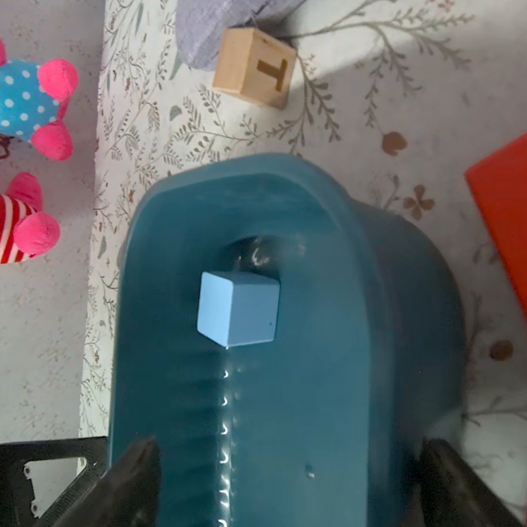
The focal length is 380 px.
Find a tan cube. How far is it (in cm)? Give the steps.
Location: (254, 72)
Opposite edges: (218, 58), (292, 74)
Span in the image = sqrt((292 - 218)^2 + (74 - 58)^2) = 76 px
True span: about 4.0 cm
Depth = focal length * true span / span in the image = 380 * 4.0 / 76 = 20.0 cm
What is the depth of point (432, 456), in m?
0.086
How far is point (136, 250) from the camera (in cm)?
19.3
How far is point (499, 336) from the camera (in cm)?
12.1
